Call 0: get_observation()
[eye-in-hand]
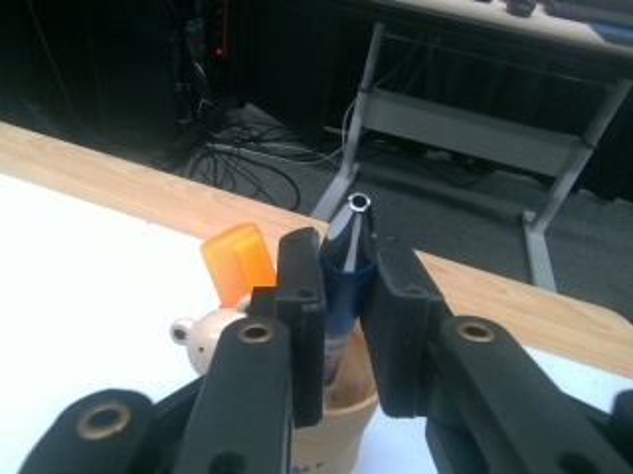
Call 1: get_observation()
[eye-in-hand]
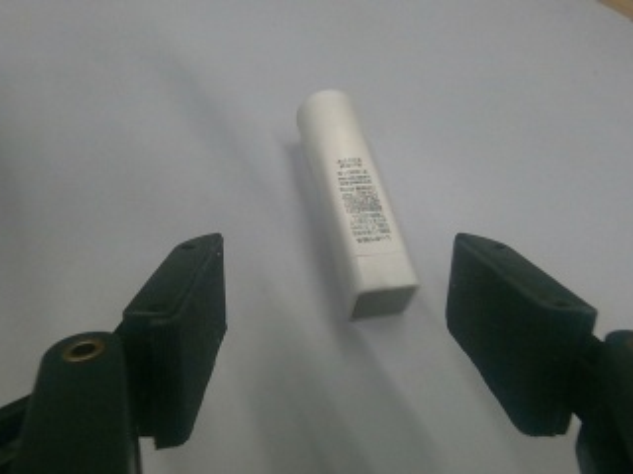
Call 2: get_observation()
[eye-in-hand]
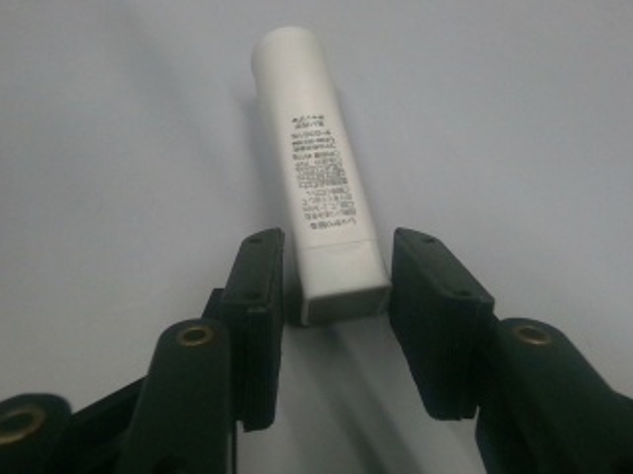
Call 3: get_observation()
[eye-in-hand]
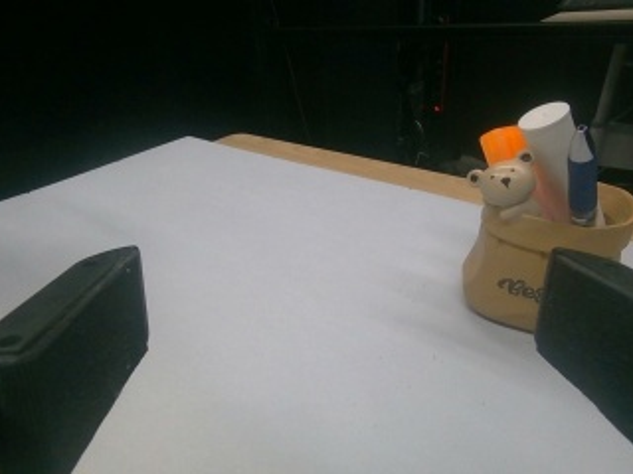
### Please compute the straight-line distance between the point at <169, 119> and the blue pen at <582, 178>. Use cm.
112 cm

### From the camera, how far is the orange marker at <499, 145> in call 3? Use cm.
26 cm

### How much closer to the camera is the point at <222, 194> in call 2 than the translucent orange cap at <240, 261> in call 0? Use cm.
4 cm

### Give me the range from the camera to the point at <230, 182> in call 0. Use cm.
164 cm

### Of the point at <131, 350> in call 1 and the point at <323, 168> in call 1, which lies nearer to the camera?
The point at <131, 350> in call 1

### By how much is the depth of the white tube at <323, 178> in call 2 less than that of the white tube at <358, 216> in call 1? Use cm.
5 cm

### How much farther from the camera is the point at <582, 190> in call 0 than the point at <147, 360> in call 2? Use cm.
191 cm

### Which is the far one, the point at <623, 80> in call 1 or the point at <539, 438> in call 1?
The point at <623, 80> in call 1

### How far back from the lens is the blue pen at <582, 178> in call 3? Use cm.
20 cm

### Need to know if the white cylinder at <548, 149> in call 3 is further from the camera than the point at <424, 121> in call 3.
No

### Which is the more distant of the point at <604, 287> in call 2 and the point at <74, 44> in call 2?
The point at <74, 44> in call 2

